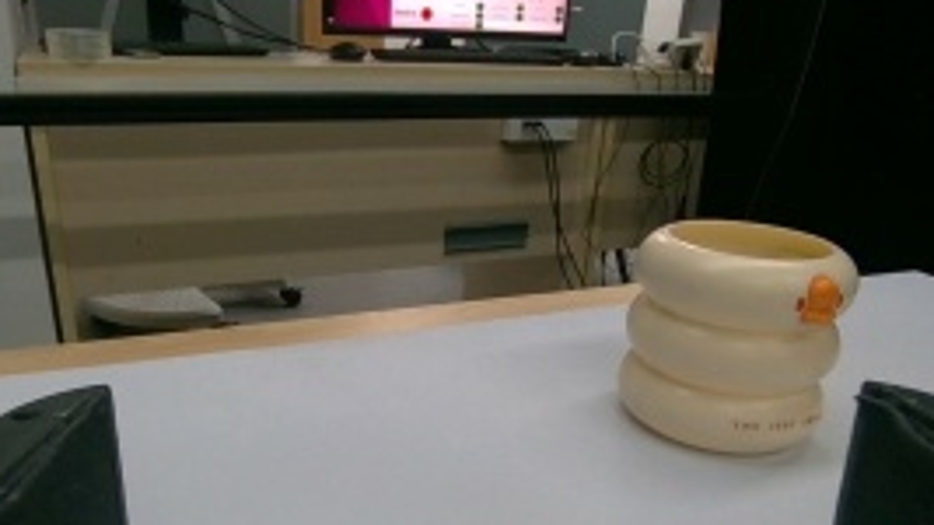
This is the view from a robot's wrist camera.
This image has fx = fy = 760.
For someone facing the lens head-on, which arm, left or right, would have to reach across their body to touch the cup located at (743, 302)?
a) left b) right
b
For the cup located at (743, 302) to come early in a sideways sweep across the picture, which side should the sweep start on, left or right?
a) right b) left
a
